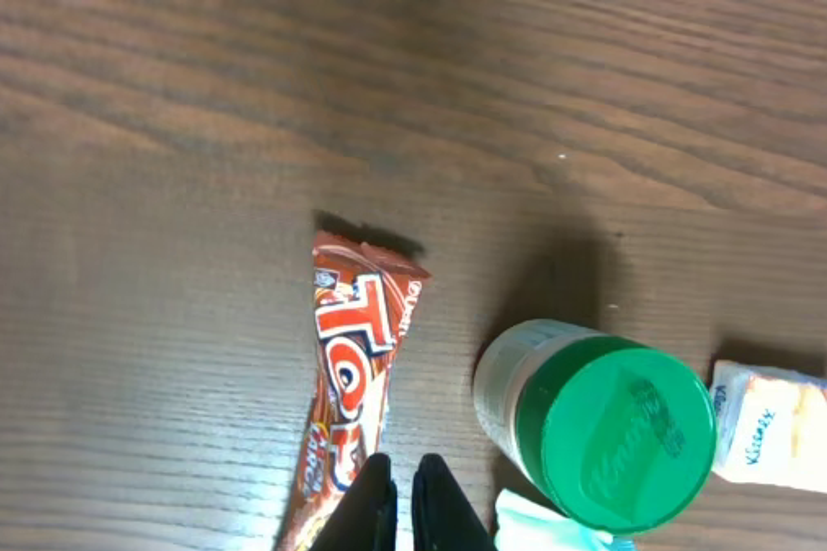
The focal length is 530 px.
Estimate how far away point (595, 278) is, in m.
0.261
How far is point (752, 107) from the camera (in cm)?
26.7
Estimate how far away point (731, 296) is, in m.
0.273
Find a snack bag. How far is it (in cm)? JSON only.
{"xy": [371, 280], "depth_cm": 21.6}
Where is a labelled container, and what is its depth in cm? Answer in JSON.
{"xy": [594, 407], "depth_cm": 17.6}
